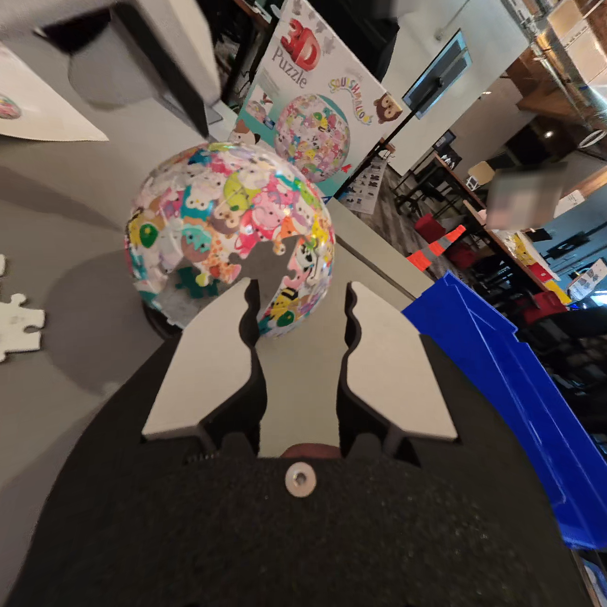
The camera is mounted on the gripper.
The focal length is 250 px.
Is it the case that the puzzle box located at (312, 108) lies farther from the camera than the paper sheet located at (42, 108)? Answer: Yes
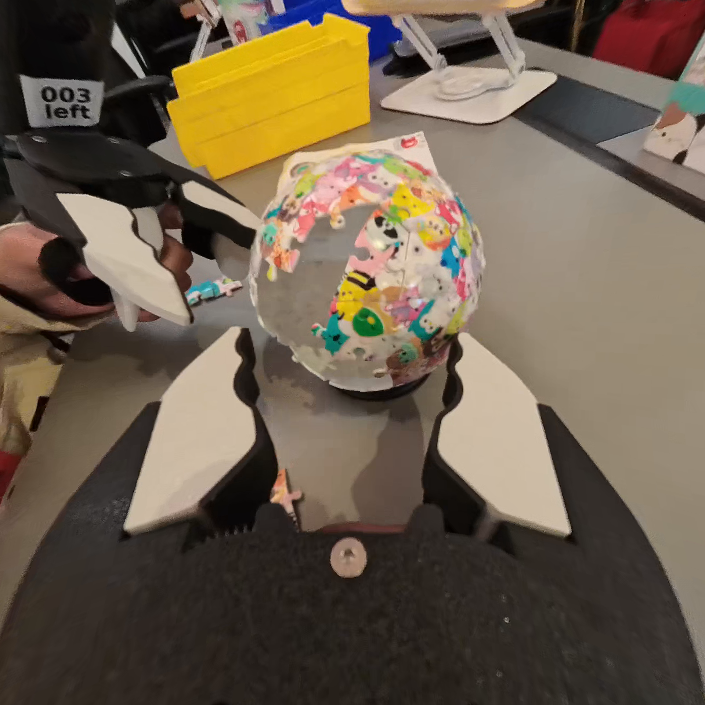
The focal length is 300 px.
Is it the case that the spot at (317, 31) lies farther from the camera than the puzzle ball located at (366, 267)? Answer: Yes
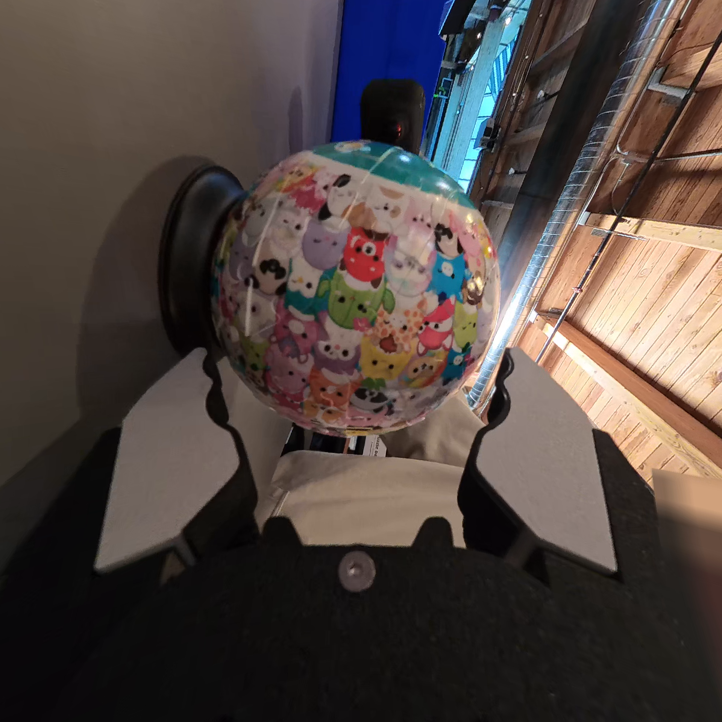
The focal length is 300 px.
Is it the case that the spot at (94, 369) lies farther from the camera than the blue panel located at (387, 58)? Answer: No
